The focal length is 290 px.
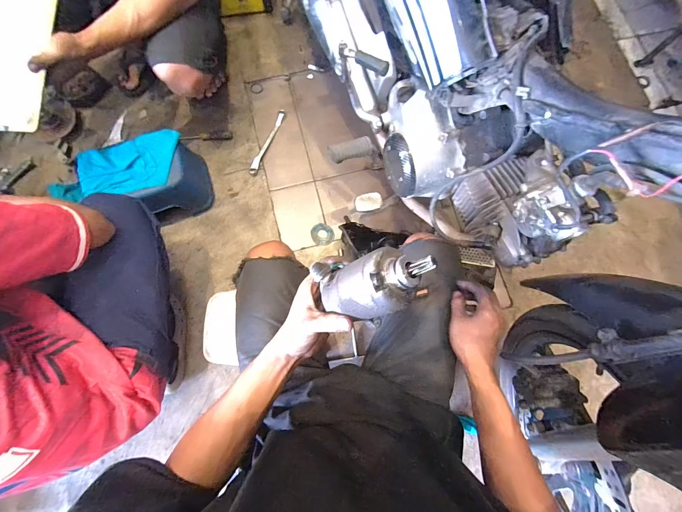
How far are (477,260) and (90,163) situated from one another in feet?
3.509

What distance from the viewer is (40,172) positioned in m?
0.876

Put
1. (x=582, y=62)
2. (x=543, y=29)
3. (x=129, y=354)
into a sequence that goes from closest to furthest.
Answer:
1. (x=543, y=29)
2. (x=129, y=354)
3. (x=582, y=62)

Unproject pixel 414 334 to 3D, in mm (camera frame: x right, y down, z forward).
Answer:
(126, 134, 493)

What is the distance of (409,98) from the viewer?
54.6 centimetres

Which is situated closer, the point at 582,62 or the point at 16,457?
the point at 16,457

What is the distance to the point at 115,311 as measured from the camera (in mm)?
559

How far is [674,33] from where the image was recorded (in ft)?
3.553

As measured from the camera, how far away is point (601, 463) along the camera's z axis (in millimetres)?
419

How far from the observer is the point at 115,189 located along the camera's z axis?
743mm

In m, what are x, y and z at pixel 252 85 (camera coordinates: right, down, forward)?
(-0.304, -0.586, 0.991)

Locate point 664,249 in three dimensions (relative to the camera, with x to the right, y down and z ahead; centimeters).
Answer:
(104.1, -2.0, 92.8)

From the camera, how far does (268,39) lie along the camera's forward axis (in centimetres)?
104.6

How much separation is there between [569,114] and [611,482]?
1.650 feet

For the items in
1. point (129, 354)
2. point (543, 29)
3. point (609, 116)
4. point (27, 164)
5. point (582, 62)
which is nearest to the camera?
point (609, 116)

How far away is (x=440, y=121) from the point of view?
0.527 meters

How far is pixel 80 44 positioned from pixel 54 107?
0.466 m

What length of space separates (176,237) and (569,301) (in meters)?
0.954

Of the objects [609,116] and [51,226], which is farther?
[51,226]

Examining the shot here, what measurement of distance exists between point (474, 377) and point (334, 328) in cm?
24.2

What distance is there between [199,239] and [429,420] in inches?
30.53

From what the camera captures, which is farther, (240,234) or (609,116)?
(240,234)

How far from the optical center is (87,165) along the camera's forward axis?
0.723m
